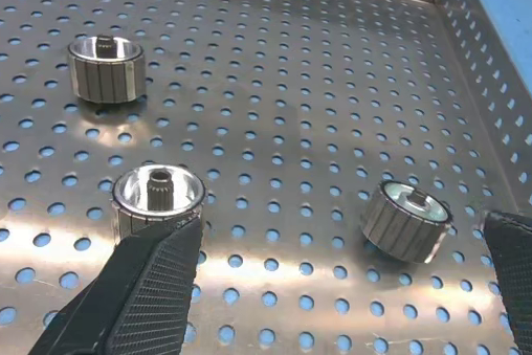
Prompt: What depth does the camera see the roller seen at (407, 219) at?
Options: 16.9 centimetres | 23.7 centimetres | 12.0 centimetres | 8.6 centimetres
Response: 16.9 centimetres

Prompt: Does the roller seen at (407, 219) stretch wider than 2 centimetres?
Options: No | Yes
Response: Yes

